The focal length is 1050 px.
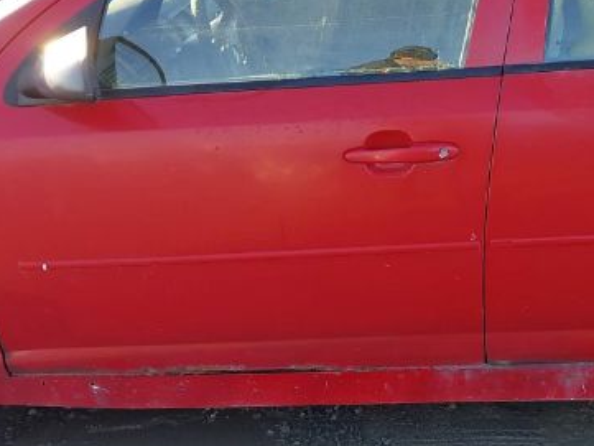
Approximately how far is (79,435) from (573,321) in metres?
1.60

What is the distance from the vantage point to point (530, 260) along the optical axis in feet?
9.02

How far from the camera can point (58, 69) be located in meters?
2.77

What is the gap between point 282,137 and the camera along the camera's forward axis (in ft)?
8.87

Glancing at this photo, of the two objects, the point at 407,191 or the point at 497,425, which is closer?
the point at 407,191

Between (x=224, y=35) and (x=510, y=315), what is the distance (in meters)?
1.09

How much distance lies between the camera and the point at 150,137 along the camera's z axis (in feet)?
9.04

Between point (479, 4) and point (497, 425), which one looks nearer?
point (479, 4)

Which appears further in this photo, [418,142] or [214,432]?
[214,432]

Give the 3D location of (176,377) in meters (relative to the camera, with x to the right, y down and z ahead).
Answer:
(-0.33, 0.44, 3.08)

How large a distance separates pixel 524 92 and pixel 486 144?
0.16 meters

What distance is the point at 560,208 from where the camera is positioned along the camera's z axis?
2.67 metres

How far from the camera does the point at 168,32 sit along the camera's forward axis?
9.46 feet

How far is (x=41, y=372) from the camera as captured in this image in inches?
123

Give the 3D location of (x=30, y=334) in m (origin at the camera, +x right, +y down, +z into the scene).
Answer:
(-0.73, 0.31, 3.06)

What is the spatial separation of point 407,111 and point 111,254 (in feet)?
2.89

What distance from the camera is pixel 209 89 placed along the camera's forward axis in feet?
9.13

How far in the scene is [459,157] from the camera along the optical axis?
264cm

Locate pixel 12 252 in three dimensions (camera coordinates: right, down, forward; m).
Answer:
(-0.75, 0.08, 2.93)

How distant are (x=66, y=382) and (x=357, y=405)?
90 cm

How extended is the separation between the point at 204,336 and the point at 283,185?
21.1 inches
